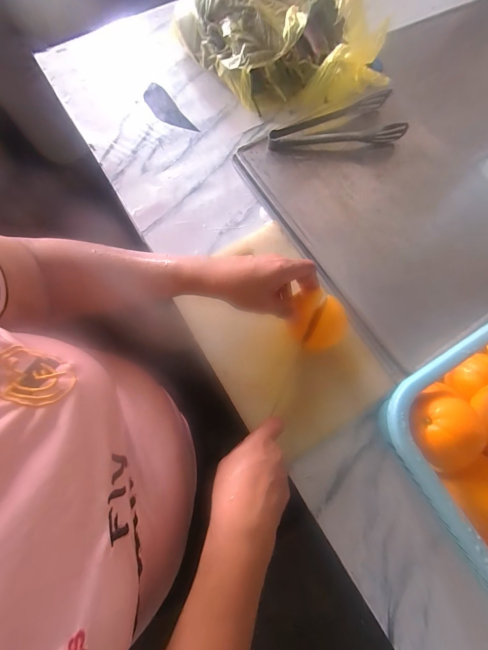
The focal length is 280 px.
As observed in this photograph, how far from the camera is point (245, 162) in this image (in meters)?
0.474

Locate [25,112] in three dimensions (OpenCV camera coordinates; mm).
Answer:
(-946, -922, 1216)

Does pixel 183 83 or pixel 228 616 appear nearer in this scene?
pixel 228 616

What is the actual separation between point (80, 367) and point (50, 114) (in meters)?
1.571

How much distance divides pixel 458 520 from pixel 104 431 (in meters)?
0.297

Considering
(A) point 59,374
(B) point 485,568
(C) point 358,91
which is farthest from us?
(C) point 358,91

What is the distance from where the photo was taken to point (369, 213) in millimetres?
456

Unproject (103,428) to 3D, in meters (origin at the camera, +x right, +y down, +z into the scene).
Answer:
(-0.104, 0.076, 0.206)

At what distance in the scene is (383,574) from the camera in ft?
1.081

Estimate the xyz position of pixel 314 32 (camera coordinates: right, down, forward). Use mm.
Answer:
(116, -484, 465)

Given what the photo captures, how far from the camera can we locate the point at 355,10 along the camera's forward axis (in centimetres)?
45.3

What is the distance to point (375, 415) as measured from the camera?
1.230 feet

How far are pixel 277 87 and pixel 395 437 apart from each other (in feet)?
1.933

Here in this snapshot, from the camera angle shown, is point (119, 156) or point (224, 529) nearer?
point (224, 529)

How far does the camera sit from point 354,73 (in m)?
0.476

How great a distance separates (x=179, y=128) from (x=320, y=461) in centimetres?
59.1

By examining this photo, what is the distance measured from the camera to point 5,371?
0.557 ft

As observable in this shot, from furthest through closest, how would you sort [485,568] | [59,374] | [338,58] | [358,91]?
[358,91] → [338,58] → [485,568] → [59,374]

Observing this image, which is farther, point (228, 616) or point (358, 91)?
point (358, 91)

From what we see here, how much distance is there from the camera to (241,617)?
8.18 inches

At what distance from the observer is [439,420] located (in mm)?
256

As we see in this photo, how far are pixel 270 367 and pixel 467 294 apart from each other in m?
0.320

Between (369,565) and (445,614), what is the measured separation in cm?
9.0
